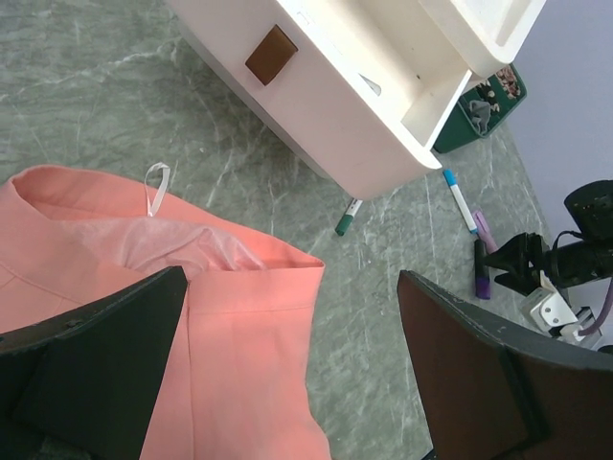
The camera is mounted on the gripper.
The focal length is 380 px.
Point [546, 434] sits 6.2 cm from the camera.
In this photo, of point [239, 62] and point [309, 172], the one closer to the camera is point [239, 62].
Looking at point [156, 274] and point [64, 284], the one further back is point [64, 284].
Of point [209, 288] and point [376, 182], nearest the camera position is point [376, 182].
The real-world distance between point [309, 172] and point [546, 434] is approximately 44.9 cm.
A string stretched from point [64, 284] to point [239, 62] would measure 20.1 cm.
